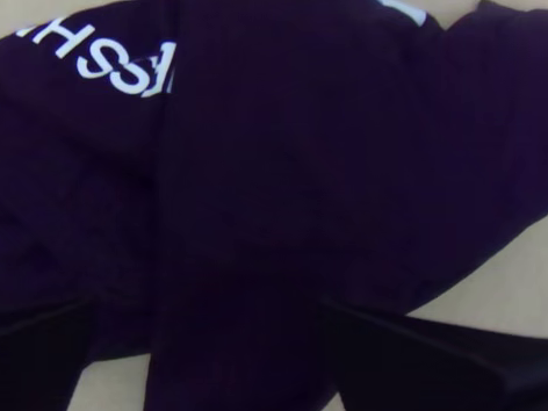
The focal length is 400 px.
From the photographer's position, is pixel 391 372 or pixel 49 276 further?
pixel 49 276

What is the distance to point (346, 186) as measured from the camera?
189mm

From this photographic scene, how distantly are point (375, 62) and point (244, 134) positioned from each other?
0.08m

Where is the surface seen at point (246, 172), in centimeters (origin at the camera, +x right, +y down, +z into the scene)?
(-1.2, -1.5, 18.4)

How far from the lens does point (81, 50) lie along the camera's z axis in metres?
0.18

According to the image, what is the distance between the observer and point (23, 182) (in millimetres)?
174

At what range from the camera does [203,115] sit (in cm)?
18.2

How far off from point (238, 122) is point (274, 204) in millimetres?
42

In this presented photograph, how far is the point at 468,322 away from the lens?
241mm

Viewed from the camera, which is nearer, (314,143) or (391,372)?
(391,372)

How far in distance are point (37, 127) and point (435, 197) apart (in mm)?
207

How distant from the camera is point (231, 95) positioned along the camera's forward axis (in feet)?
0.60

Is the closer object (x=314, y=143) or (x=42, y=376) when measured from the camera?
(x=42, y=376)

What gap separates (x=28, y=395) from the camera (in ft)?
0.21

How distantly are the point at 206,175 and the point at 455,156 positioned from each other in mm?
131

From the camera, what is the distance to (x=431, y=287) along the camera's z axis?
0.667 ft

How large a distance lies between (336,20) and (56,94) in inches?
5.82

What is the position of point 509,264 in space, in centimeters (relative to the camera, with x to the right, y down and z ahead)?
(16.9, 4.0, 24.7)

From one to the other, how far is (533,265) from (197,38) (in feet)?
0.89

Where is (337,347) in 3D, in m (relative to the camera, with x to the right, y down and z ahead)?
(0.018, 0.037, 0.100)

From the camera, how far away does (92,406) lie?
203mm
